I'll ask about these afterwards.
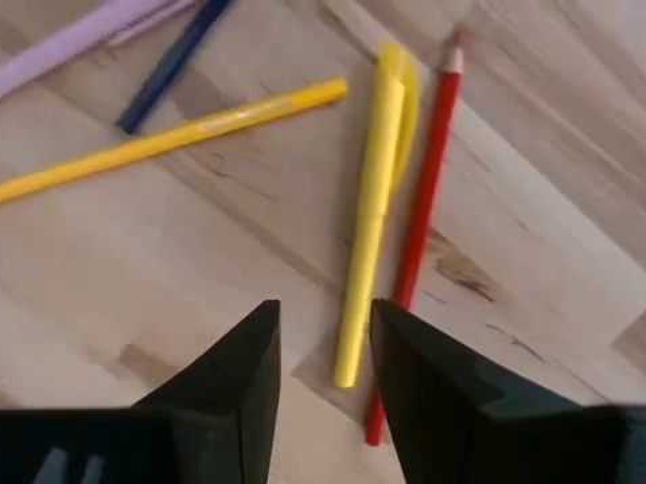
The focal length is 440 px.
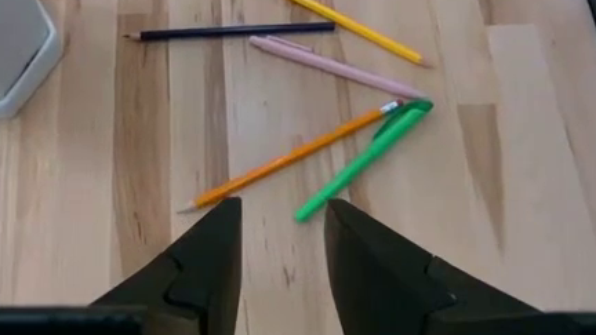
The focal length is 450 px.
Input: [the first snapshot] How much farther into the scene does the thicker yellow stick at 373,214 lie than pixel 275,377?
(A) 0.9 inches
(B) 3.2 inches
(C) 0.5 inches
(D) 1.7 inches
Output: B
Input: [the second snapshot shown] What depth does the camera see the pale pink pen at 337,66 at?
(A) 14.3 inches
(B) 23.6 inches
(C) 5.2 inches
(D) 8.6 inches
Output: A
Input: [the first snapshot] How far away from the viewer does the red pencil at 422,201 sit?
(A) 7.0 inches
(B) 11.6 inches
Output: A
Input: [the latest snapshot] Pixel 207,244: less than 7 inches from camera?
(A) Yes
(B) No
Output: A
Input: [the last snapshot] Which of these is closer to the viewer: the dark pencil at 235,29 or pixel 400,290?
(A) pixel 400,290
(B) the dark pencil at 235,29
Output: A
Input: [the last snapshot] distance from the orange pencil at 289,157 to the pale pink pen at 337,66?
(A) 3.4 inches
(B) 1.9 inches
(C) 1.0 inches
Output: A
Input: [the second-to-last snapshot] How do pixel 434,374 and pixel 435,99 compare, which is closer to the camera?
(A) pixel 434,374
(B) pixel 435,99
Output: A
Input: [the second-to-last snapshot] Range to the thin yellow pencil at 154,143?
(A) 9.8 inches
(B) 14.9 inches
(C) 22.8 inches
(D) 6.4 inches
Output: D
